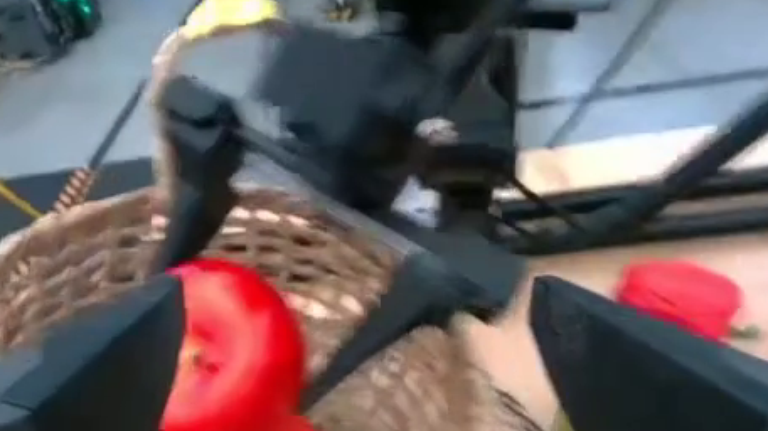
1. You're looking through the wrist camera. How would you move to aim straight at the held apple located at (236,357), in cm? Answer in a sentence.
To line the gripper up with the held apple located at (236,357), it should move 3.5 centimeters left and 6.2 centimeters down.
2. How far is the basket located at (49,283) from the end of the gripper fingers, in cm? Answer in a sentence.
Right now, the basket located at (49,283) is 28.0 centimeters from the gripper tips.
